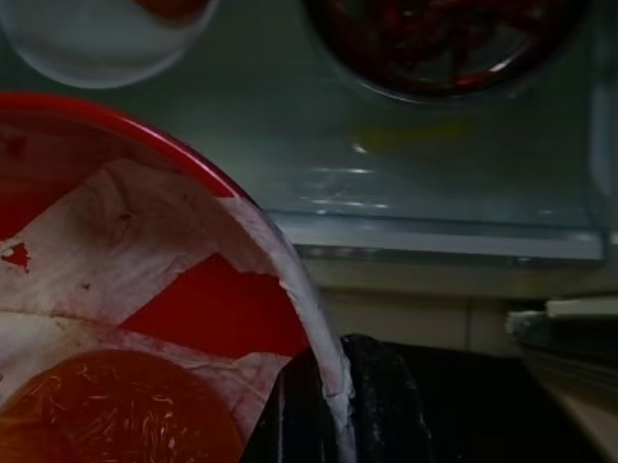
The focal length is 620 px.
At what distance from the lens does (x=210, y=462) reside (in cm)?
12.3

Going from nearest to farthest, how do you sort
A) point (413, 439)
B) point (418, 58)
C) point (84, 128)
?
point (413, 439) → point (84, 128) → point (418, 58)

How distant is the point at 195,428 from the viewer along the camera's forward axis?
126 mm

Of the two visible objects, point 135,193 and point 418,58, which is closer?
point 135,193

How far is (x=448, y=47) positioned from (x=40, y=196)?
0.938ft

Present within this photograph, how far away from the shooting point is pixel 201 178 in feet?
0.305

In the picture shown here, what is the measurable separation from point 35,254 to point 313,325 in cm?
8.2

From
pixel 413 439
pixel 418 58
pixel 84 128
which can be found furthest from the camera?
pixel 418 58

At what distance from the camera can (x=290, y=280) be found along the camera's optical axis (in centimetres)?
8.7

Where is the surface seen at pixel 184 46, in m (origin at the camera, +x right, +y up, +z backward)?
(-0.074, 0.110, -0.362)

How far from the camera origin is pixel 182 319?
134 mm

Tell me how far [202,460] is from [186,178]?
0.059 m

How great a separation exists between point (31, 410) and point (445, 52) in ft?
1.002

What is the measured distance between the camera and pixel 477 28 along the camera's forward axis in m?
0.356

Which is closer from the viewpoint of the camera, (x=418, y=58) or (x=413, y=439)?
(x=413, y=439)

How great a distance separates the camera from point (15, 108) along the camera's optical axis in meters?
0.103

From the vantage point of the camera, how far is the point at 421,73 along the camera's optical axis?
1.180 ft

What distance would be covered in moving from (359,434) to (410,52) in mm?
316

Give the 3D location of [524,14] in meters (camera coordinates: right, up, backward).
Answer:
(0.119, 0.120, -0.345)

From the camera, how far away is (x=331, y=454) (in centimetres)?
7.5

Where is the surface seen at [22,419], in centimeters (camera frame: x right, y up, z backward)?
(-6.3, -4.1, -12.8)

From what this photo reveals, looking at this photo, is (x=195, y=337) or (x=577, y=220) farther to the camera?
(x=577, y=220)

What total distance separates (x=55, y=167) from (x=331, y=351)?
0.243 ft
